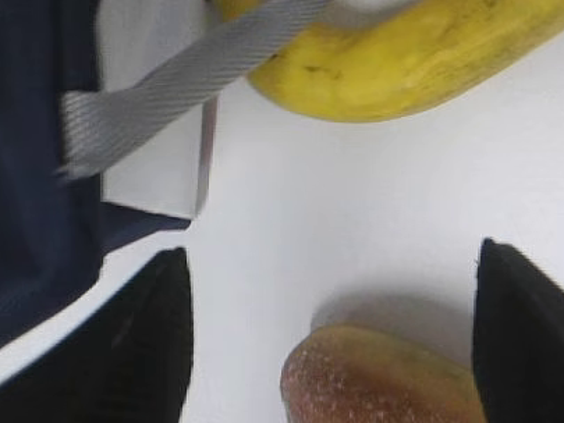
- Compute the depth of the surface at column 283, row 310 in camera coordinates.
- Approx. 14.6 in.
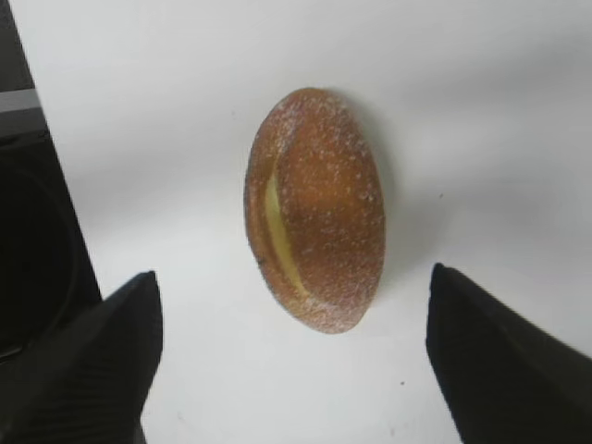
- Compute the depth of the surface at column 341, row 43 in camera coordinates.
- Approx. 9.8 in.
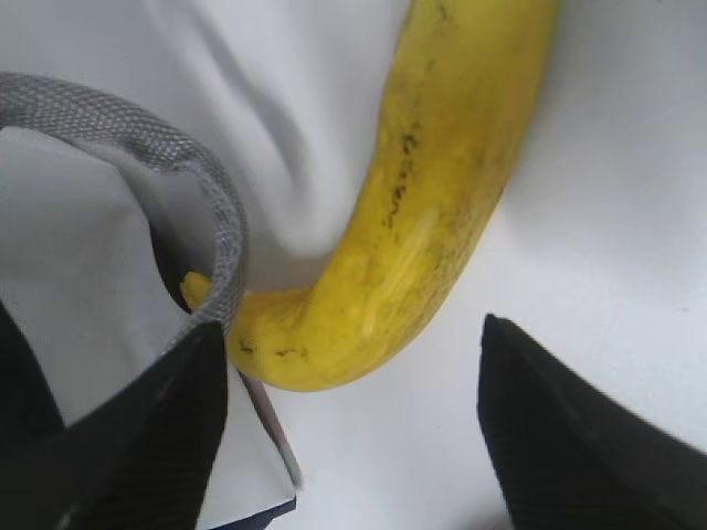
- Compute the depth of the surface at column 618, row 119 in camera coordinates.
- Approx. 5.6 in.
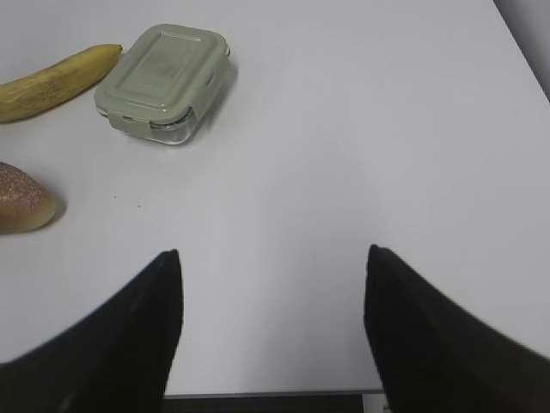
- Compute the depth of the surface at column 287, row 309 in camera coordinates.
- Approx. 13.5 in.
